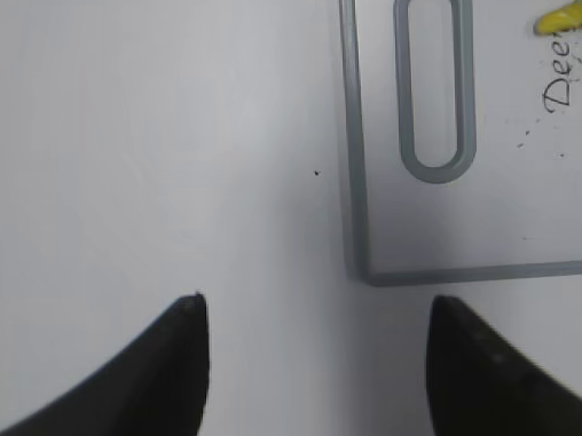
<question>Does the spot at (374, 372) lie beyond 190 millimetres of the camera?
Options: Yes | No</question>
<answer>Yes</answer>
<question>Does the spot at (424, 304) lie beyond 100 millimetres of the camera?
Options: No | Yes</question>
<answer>Yes</answer>
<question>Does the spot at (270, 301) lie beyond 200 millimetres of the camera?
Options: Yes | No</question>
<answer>Yes</answer>
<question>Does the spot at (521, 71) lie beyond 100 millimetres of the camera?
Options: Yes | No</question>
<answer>Yes</answer>
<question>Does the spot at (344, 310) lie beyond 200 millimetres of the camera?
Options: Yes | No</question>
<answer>Yes</answer>
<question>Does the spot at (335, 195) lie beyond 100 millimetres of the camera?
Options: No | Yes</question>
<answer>Yes</answer>
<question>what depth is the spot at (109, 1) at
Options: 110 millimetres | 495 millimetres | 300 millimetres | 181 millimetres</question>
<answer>300 millimetres</answer>
